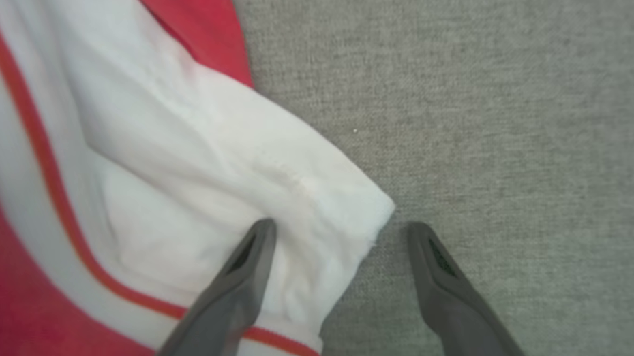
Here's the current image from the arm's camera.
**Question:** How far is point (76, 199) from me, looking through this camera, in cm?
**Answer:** The distance from the camera to point (76, 199) comes out to 9.5 centimetres.

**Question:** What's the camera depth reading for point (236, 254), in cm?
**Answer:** From the lens, point (236, 254) is about 8.9 centimetres away.

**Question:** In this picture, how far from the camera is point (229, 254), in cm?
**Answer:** From where the picture was taken, point (229, 254) is about 9.8 centimetres away.

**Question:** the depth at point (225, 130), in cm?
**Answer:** As far as I can tell, point (225, 130) is 9.7 centimetres from the camera.

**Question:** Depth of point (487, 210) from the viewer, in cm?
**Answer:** From the lens, point (487, 210) is about 9.3 centimetres away.

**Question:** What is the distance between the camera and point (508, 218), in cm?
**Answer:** Seen from the camera, point (508, 218) lies at a depth of 9.2 centimetres.

